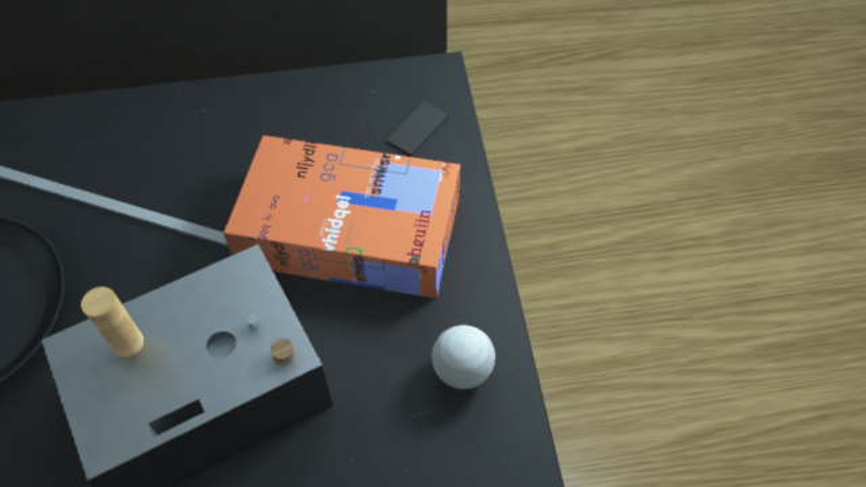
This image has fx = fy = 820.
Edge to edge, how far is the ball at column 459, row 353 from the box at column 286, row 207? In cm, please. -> Roughly 4.5 cm.
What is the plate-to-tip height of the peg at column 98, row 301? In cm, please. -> Roughly 6.2 cm.
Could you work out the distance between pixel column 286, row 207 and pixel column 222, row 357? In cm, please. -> Roughly 15.1 cm.
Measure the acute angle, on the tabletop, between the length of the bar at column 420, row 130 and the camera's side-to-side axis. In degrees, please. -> Roughly 54°.
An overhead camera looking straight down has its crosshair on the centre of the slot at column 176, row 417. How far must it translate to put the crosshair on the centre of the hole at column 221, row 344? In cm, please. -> Roughly 6.0 cm.
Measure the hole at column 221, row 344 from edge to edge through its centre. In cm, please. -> Roughly 2.2 cm.
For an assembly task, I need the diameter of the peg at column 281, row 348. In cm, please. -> Roughly 1.6 cm.
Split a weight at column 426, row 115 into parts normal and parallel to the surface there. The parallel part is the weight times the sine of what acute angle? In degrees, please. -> Roughly 0°.
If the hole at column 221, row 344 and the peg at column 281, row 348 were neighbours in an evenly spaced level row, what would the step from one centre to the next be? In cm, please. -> Roughly 4.7 cm.
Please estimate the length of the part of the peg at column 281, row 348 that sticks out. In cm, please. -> Roughly 1.1 cm.
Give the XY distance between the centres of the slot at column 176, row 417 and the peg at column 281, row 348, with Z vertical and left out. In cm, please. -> Roughly 8.4 cm.
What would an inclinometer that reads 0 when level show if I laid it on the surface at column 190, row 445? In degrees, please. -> Roughly 90°.
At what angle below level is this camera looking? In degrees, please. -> Roughly 57°.
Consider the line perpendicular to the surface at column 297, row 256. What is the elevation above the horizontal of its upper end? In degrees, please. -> Roughly 0°.
